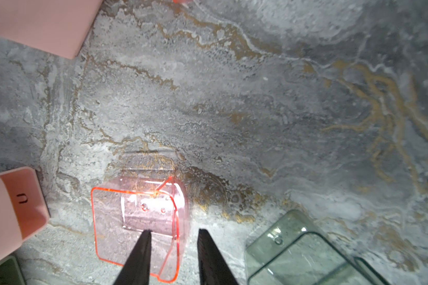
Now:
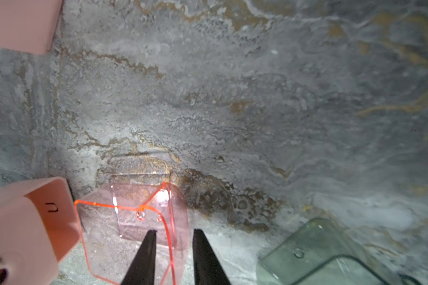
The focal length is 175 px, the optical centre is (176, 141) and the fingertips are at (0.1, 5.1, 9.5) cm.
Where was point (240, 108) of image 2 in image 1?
[237, 119]
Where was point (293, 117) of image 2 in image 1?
[277, 128]
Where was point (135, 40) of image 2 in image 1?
[156, 57]
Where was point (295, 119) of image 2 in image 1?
[278, 131]
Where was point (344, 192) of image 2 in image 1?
[313, 189]
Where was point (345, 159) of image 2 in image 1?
[314, 164]
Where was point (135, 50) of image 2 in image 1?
[155, 65]
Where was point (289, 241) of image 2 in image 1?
[271, 230]
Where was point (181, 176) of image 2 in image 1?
[184, 173]
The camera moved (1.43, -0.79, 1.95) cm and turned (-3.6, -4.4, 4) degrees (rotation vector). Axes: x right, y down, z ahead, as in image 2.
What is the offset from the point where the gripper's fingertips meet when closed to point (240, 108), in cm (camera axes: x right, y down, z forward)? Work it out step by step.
Match in image 1: (237, 119)
Lens distortion: small
Corrected for the turn = (237, 119) rotated by (3.6, 4.4, -4) degrees = (251, 102)
Shift in x = 251 - 240 = 11 px
Pixels from centre = 251 - 176 = 75 px
Depth = (focal length × move right - pixels from centre × move ahead) / shift = (175 × 1.43 - 75 × 1.95) / 11 = (250.25 - 146.25) / 11 = 104 / 11 = 9.5 cm
Right of the camera = (x - centre x) × depth / focal length = (240 - 176) × 9.5 / 175 = 3.5 cm
Down from the camera = (y - centre y) × depth / focal length = (108 - 141) × 9.5 / 175 = -1.8 cm
From the fingertips = (right, down, depth) - fingertips = (3.5, -1.8, 9.5) - (0.1, 5.1, 9.5) = (3.4, -6.9, 0.0) cm
Between the fingers? no
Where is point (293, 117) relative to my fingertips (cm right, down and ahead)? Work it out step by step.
Match in image 1: (277, 128)
Lens distortion: small
Corrected for the turn = (277, 128) rotated by (3.6, 4.4, -4) degrees = (295, 108)
Shift in y = 108 - 117 = -9 px, too small to triangulate
Estimated depth ≈ 8.5 cm
Right of the camera = (x - centre x) × depth / focal length = (293 - 176) × 8.5 / 175 = 5.7 cm
Down from the camera = (y - centre y) × depth / focal length = (117 - 141) × 8.5 / 175 = -1.2 cm
From the fingertips = (right, down, depth) - fingertips = (5.7, -1.2, 8.5) - (0.1, 5.1, 9.5) = (5.6, -6.3, -1.0) cm
Between the fingers? no
